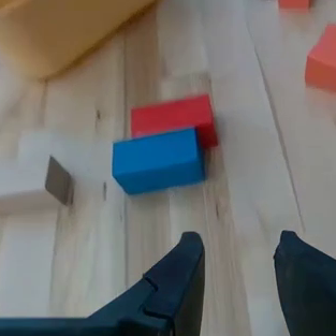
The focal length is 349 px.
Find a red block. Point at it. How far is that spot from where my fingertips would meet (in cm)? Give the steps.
Where the fingertips would meet: at (238, 251), depth ≈ 11.0 cm
Red block: at (172, 115), depth ≈ 25.3 cm
Ahead = object depth - fingertip depth = 25.3 - 11.0 = 14.3 cm
Right of the fingertips ≈ -3.5 cm
Down from the fingertips ≈ -7.4 cm
Total distance = √(ahead² + right² + down²) = √(14.3² + (-3.5)² + (-7.4)²) = 16.5 cm
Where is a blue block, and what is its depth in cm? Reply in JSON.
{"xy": [158, 160], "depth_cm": 23.5}
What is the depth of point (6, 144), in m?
0.306
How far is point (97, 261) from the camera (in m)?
0.239
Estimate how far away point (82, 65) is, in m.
0.340
